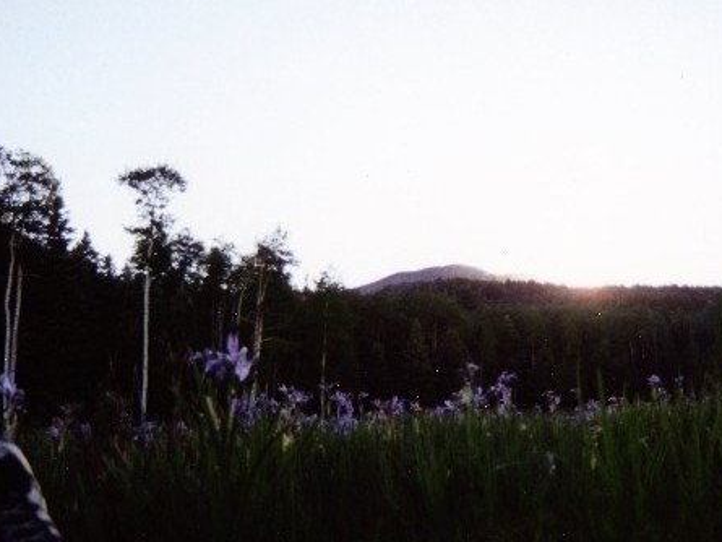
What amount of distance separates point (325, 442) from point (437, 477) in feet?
3.08

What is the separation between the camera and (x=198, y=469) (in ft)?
6.82

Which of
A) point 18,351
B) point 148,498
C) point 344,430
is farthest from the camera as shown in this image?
point 18,351

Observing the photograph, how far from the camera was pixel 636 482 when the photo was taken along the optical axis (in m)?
2.15

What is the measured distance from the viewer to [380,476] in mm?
2459

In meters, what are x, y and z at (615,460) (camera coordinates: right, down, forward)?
(0.92, 0.68, 2.26)

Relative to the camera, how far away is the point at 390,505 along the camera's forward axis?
88.2 inches

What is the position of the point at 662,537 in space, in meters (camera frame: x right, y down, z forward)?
(0.99, 0.88, 2.06)

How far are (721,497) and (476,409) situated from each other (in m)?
1.29

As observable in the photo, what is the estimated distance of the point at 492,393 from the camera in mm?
5083

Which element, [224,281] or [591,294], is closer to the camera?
[224,281]

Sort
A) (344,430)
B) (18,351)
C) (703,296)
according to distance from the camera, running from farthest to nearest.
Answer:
(703,296)
(18,351)
(344,430)

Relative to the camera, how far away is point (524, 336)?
6.39 metres

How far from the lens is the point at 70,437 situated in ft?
9.49

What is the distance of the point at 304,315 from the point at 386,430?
4.55 feet

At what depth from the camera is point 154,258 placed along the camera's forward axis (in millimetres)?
4746

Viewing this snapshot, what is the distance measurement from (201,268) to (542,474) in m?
2.62

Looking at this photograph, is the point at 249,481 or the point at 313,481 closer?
the point at 249,481

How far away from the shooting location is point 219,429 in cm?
199

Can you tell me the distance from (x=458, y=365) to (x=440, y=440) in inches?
105

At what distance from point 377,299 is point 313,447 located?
4.14 m

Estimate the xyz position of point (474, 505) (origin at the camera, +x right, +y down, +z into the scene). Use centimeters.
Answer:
(40, 83, 223)

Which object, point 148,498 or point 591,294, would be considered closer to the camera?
point 148,498
